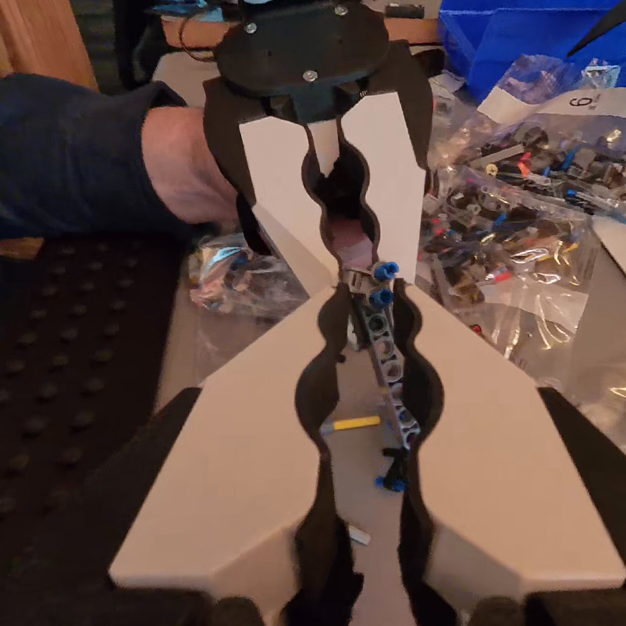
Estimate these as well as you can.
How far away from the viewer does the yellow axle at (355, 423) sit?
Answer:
10.7 in
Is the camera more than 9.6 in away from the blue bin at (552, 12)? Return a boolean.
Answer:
true
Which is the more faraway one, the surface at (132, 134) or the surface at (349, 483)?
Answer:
the surface at (132, 134)
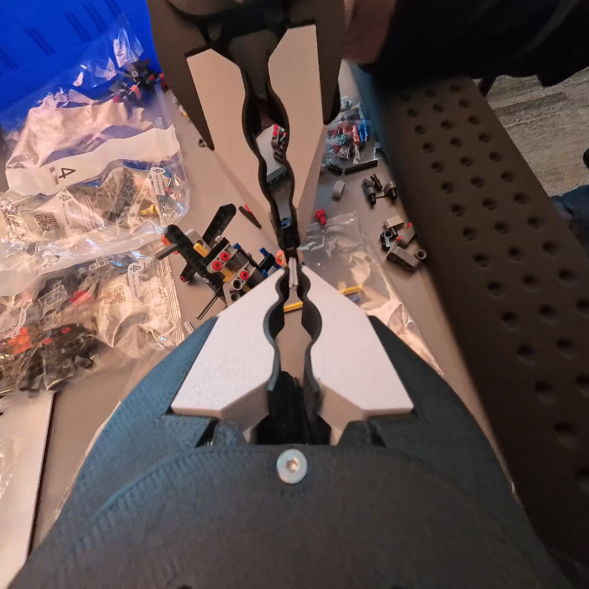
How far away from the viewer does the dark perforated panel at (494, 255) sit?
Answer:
6.8 in
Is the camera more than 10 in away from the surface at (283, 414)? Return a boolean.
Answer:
false
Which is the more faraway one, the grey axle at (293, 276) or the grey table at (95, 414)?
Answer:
the grey table
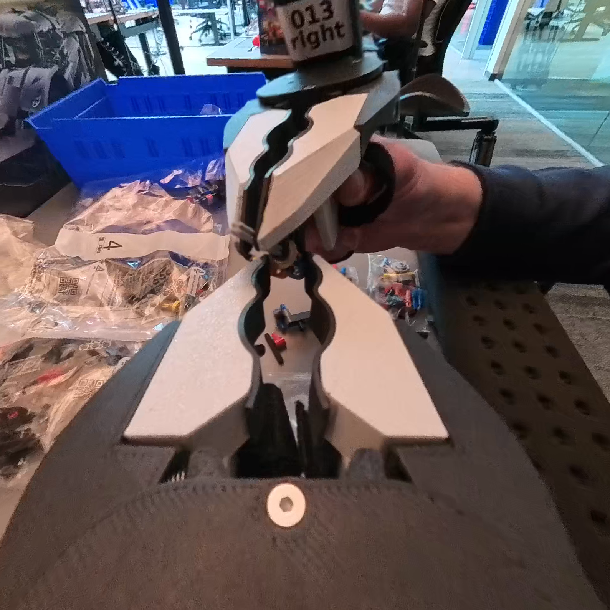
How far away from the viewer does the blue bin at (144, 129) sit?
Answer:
14.1 in
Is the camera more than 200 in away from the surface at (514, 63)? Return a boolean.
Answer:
false
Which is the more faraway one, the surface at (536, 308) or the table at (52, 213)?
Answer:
the table at (52, 213)
